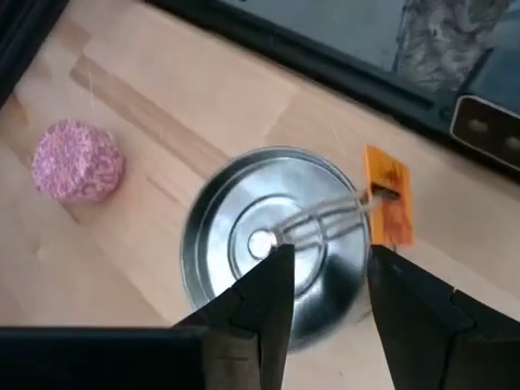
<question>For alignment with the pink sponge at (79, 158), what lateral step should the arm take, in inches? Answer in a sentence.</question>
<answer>Centering the tool tip on the pink sponge at (79, 158) calls for a sideways translation of 6.6 in to the left.</answer>
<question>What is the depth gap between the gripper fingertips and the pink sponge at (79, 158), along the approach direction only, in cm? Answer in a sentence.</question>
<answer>Looking down the gripper's axis, the fingertips are behind the pink sponge at (79, 158) by 14.8 cm.</answer>
